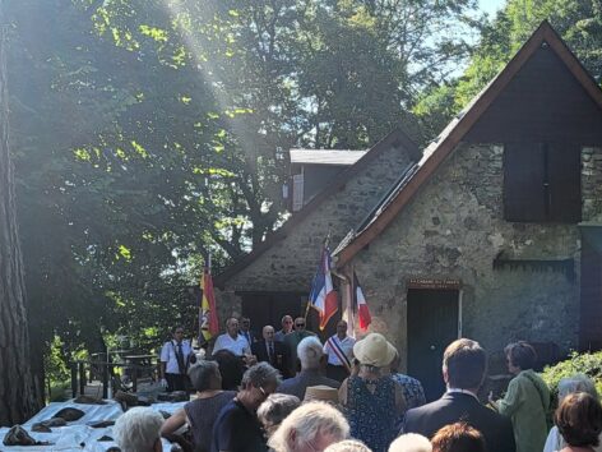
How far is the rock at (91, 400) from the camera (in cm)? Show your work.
Edges: (73, 399), (106, 401)
True span ≈ 40.7 cm
Apparent span = sqrt((106 - 73)^2 + (401 - 399)^2) = 33 px
Focal length ≈ 860 px
Depth = focal length * true span / apparent span = 860 * 40.7 / 33 = 1060.7 cm
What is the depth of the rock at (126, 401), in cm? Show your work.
Edges: (113, 398), (138, 398)
True span ≈ 30.8 cm
Apparent span = 138 - 113 = 25 px
Depth = focal length * true span / apparent span = 860 * 30.8 / 25 = 1059.5 cm
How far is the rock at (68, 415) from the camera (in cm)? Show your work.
Edges: (54, 414), (85, 414)
True span ≈ 34.2 cm
Apparent span = 85 - 54 = 31 px
Depth = focal length * true span / apparent span = 860 * 34.2 / 31 = 948.8 cm
